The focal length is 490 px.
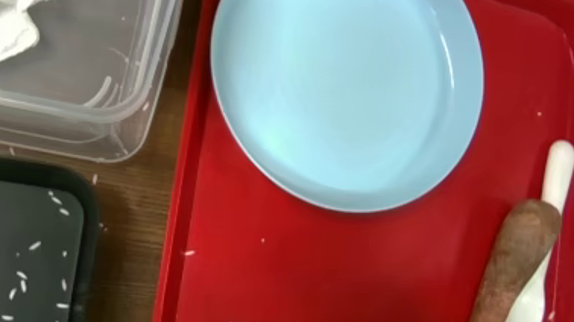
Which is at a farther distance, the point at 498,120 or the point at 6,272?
the point at 498,120

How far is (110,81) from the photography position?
0.925ft

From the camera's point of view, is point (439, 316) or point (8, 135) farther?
point (439, 316)

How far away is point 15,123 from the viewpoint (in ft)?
0.848

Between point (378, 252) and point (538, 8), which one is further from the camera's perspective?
point (538, 8)

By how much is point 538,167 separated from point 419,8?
14.5 cm

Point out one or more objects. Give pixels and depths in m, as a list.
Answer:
- black tray (49, 275): 0.260 m

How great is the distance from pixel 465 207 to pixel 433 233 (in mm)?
31

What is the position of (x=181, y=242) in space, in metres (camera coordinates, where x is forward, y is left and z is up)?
(0.285, 0.063, -0.048)

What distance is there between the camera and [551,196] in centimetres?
37.3

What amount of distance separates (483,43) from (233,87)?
19.2 centimetres

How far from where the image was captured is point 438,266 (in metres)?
0.344

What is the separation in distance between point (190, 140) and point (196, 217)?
4.7cm

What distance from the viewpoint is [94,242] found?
0.875 ft

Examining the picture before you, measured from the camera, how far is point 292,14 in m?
0.327

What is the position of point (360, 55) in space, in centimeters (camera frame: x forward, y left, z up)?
(34.1, -4.7, 6.9)

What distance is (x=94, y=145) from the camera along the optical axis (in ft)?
0.904

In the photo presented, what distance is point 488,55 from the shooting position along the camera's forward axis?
38.0 centimetres
